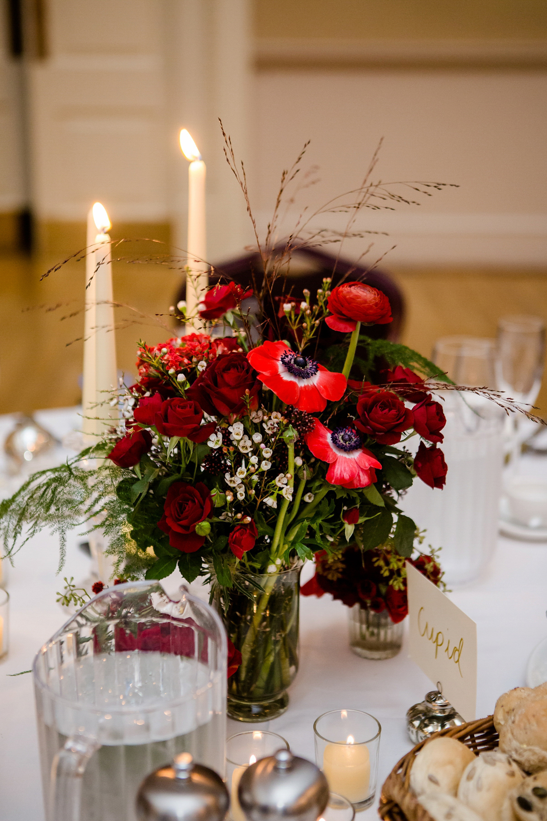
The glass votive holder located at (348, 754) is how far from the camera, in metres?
approximately 1.030 m
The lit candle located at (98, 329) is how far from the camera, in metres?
approximately 1.226 m
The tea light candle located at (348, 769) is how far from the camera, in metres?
approximately 1.036 m
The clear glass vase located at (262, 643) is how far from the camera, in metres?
approximately 1.125 m
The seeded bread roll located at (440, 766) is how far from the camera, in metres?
approximately 0.952 m
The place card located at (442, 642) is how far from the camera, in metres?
approximately 1.148 m
